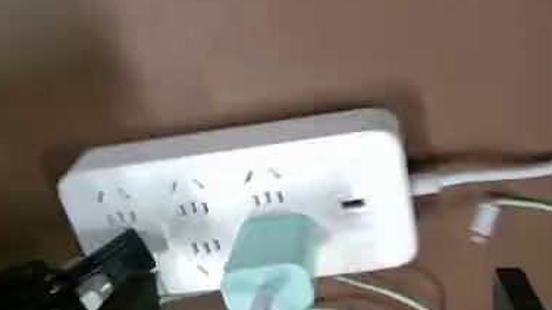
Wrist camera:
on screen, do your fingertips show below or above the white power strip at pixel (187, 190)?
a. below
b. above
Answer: a.
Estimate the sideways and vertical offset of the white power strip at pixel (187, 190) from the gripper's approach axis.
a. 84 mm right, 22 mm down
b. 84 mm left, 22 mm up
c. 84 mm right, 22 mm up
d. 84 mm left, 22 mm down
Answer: d.
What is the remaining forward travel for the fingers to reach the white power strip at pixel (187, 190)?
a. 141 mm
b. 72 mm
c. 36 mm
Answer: a.
